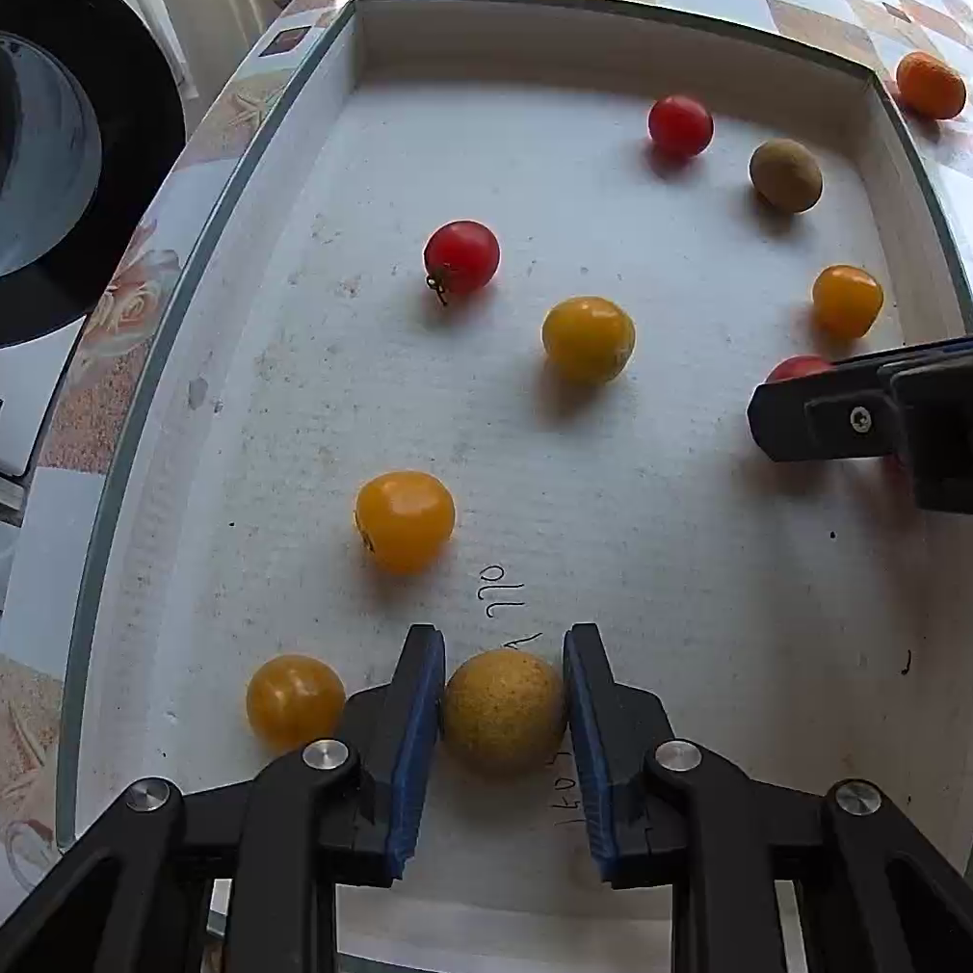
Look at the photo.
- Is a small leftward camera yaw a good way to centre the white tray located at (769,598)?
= no
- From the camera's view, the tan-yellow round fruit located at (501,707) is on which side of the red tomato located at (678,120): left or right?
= left
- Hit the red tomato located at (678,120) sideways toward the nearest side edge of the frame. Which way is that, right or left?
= right
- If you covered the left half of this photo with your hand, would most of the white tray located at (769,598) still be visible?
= yes
